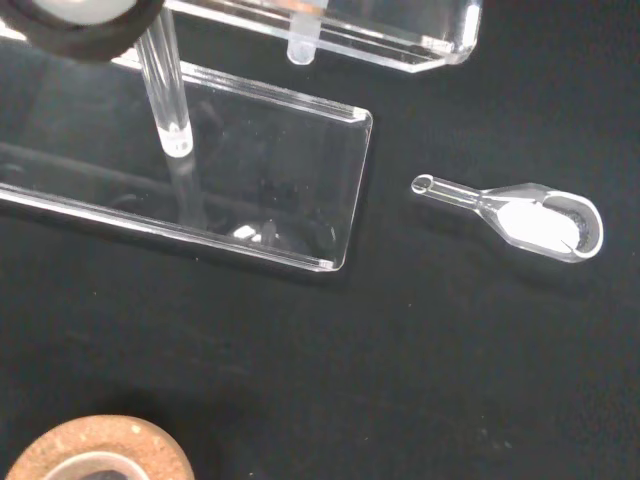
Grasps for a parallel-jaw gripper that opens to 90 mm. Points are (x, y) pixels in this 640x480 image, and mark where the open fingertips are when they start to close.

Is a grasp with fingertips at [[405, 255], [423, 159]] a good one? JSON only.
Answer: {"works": false, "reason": "misses"}

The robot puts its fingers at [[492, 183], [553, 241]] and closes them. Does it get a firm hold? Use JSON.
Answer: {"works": false, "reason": "slips"}

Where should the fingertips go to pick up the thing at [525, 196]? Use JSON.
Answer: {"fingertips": [[512, 249], [533, 176]]}

